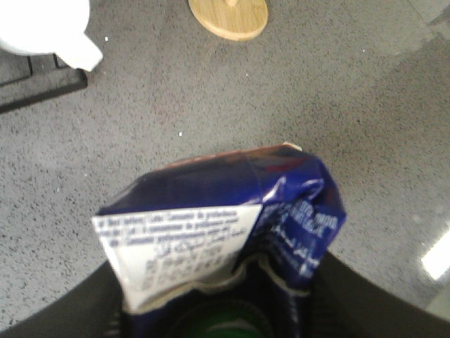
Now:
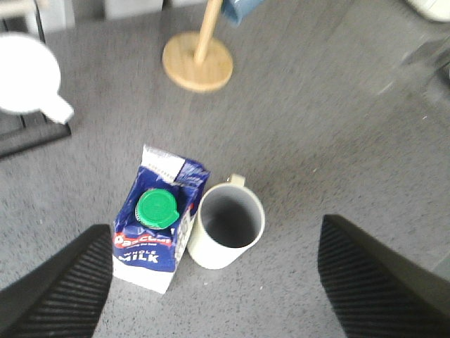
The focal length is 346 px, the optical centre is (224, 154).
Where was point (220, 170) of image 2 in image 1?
[259, 135]
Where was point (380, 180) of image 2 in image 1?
[424, 150]
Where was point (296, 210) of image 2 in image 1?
[342, 182]
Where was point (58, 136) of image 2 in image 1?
[72, 88]
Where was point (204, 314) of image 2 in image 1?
hidden
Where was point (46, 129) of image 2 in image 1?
[57, 78]
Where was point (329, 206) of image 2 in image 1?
[375, 178]
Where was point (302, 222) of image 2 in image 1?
[349, 196]
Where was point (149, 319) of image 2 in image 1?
hidden
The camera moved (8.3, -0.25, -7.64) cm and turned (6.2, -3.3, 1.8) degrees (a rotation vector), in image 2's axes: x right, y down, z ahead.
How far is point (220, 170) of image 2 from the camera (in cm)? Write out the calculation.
Same point in image 1: (259, 135)
Lens distortion: small
Corrected for the turn = (259, 135) rotated by (-6.2, 3.3, -1.8) degrees = (279, 171)
Parallax in x = 279 - 220 = 59 px
Pixels from centre = 279 - 224 = 55 px
Depth = (focal length * move right - pixels from centre * move ahead) / parallax = (346 * 8.3 - 55 * (-7.64)) / 59 = (2871.8 - (-420.2)) / 59 = 3292 / 59 = 55.8 cm
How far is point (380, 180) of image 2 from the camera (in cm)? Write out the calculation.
Same point in image 1: (424, 150)
Lens distortion: small
Corrected for the turn = (424, 150) rotated by (-6.2, 3.3, -1.8) degrees = (453, 181)
Parallax in x = 453 - 380 = 73 px
Pixels from centre = 453 - 224 = 229 px
Depth = (focal length * move right - pixels from centre * move ahead) / parallax = (346 * 8.3 - 229 * (-7.64)) / 73 = (2871.8 - (-1749.56)) / 73 = 4621.36 / 73 = 63.3 cm
